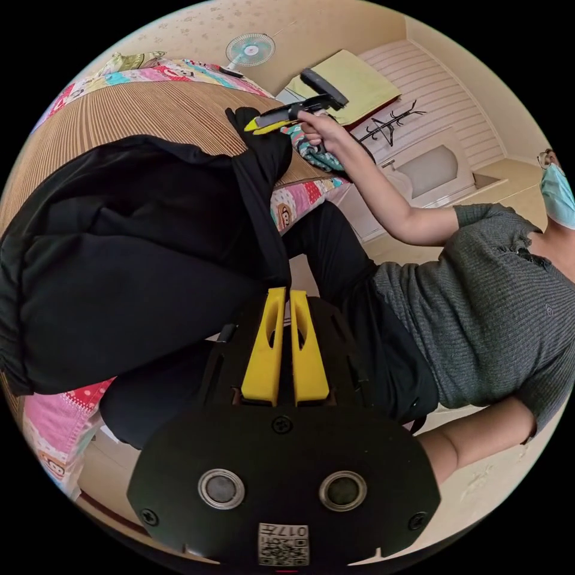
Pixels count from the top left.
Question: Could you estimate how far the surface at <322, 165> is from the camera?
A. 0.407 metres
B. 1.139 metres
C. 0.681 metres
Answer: C

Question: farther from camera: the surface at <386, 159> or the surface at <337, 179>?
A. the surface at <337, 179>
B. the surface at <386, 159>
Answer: B

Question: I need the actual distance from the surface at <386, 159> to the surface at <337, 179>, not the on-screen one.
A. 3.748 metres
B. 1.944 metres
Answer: B

